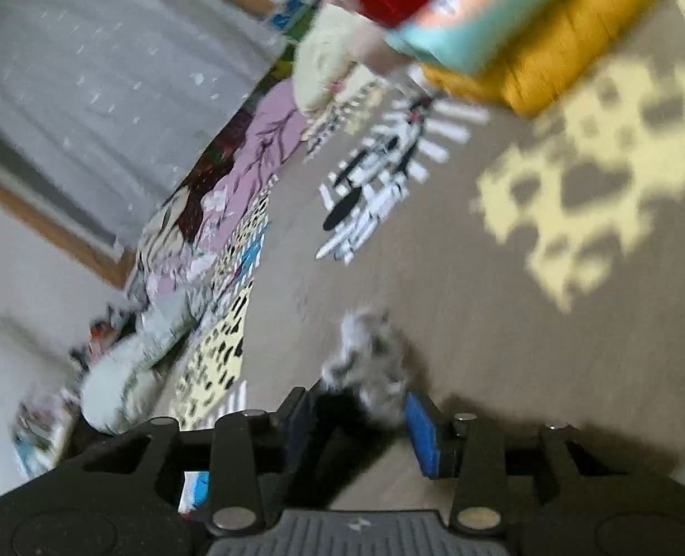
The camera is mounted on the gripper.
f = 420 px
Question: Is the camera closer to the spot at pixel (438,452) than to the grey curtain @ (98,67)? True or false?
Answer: true

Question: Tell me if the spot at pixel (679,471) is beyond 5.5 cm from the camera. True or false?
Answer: true

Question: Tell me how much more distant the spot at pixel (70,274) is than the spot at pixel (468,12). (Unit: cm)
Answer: 168.9 cm

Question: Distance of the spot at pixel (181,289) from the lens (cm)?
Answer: 101.6 cm

